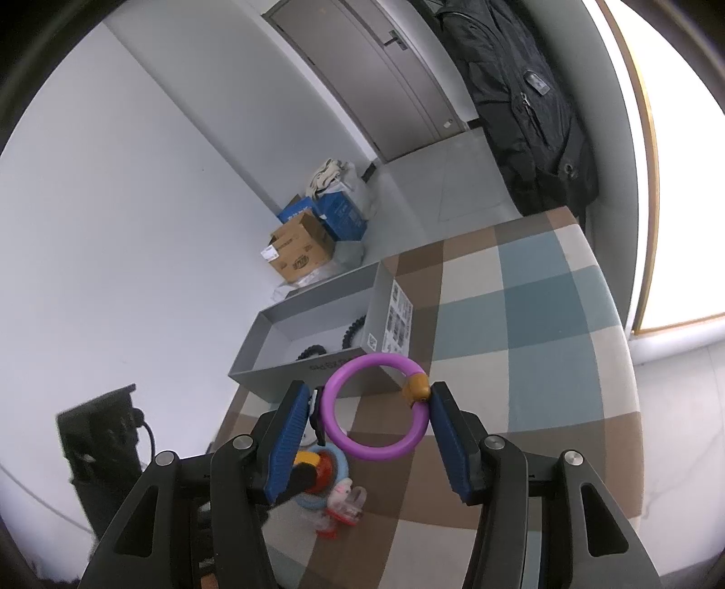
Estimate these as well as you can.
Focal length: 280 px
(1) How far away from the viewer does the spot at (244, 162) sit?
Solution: Approx. 1239 mm.
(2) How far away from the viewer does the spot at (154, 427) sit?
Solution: Approx. 739 mm.
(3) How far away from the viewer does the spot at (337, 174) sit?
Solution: Approx. 1366 mm.
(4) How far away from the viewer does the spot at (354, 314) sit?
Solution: Approx. 299 mm.
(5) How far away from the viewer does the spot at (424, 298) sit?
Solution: Approx. 276 mm.
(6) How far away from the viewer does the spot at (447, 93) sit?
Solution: Approx. 1660 mm.
